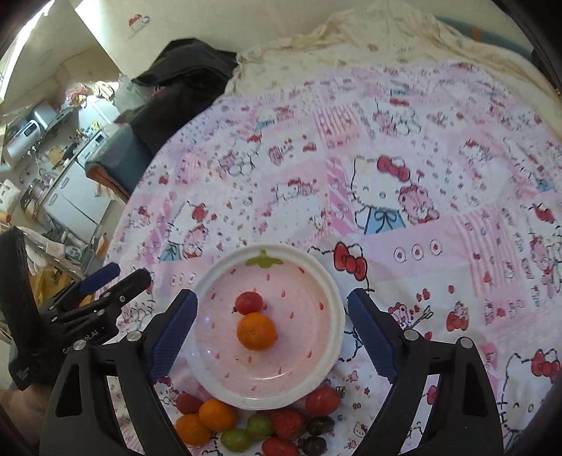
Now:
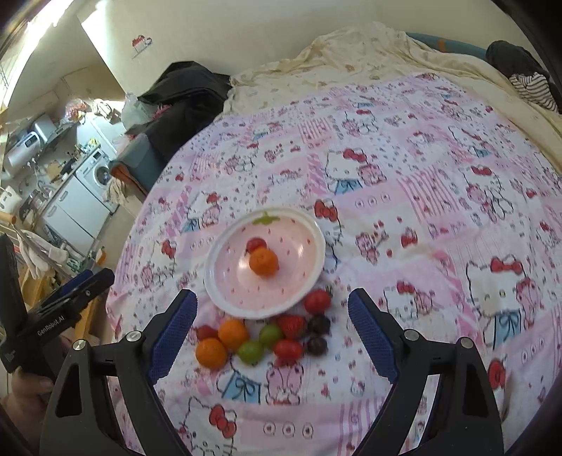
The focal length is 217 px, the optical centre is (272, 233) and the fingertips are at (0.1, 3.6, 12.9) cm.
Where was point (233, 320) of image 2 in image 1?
[216, 399]
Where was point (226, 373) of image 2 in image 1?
[210, 453]
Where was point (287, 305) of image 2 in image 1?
[282, 400]
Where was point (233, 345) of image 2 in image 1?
[217, 425]
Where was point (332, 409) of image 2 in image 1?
out of view
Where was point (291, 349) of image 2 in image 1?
[283, 449]
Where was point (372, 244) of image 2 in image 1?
[409, 322]
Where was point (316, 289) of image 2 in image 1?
[323, 385]
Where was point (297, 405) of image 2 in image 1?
out of view
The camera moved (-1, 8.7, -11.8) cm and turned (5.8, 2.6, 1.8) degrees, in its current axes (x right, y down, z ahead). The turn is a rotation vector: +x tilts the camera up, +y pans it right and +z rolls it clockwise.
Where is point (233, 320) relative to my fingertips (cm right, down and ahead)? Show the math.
Match in image 1: (216, 399)
Lens distortion: too large to triangulate
Depth ≈ 27.0 cm
Right of the camera ≈ -5.3 cm
Down from the camera ≈ 11.6 cm
From the fingertips = (right, down, depth) − fingertips = (-5.3, 11.6, 27.0) − (0.1, 3.6, 12.9) = (-5.4, 8.0, 14.1) cm
If I closed now, would that point be between the fingertips? no
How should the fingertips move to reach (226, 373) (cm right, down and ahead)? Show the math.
Match in image 1: (210, 453)
Lens distortion: too large to triangulate
Depth ≈ 22.8 cm
Right of the camera ≈ -5.8 cm
Down from the camera ≈ 17.7 cm
From the fingertips = (right, down, depth) − fingertips = (-5.8, 17.7, 22.8) − (0.1, 3.6, 12.9) = (-5.9, 14.1, 9.9) cm
If I closed now, would that point be between the fingertips? no
